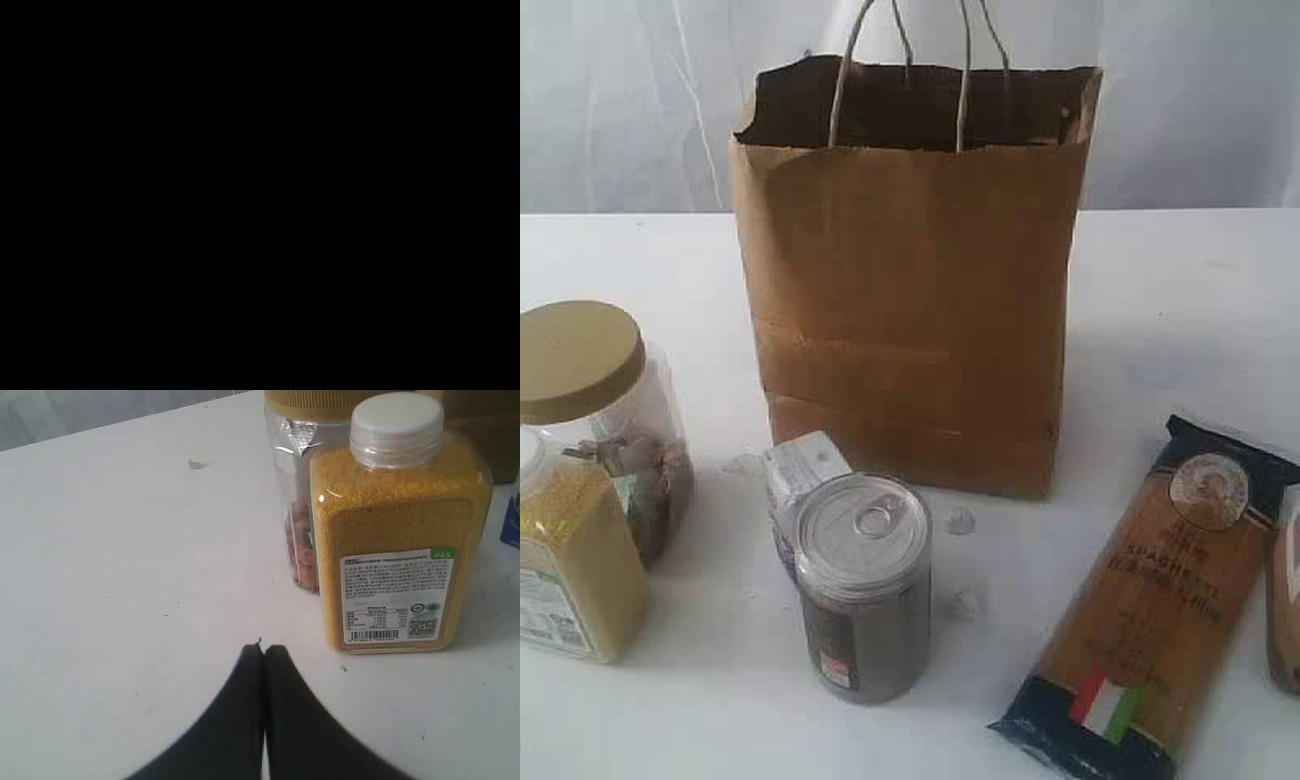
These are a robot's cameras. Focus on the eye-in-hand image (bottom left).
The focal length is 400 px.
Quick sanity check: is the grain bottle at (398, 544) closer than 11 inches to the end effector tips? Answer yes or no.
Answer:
Yes
